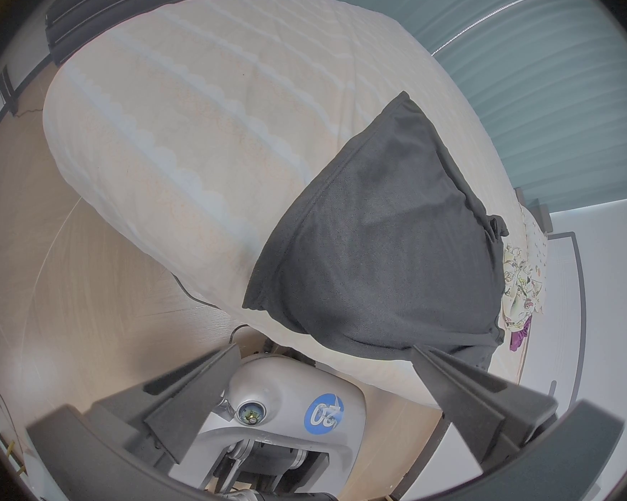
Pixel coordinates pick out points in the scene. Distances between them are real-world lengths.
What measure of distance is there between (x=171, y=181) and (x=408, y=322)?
256mm

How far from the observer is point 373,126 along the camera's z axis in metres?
0.210

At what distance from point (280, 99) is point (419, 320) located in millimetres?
285

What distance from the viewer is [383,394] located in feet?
2.144

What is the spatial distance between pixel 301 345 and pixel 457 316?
0.837 feet

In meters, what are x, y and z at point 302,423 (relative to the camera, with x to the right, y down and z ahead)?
(-0.025, 0.316, 0.262)

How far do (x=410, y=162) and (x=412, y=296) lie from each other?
7.08 inches

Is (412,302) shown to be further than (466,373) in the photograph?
Yes

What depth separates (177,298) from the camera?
0.441m

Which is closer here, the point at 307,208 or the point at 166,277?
the point at 307,208

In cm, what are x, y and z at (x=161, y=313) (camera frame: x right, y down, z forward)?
(-41.9, 16.6, 41.1)

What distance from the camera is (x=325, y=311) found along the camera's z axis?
0.147m

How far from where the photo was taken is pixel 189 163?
0.385 feet

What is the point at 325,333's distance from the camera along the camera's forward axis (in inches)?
5.77

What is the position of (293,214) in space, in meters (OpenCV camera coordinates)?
(-0.016, -0.029, 0.147)

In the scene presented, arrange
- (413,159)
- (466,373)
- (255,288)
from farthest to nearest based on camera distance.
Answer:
1. (413,159)
2. (255,288)
3. (466,373)

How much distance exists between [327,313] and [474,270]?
1.097ft

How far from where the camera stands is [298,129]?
160mm

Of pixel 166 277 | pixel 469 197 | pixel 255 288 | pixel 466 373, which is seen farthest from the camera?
pixel 166 277

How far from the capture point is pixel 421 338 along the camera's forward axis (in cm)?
19.1

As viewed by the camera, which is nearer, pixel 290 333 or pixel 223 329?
pixel 290 333

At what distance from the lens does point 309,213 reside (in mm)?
153
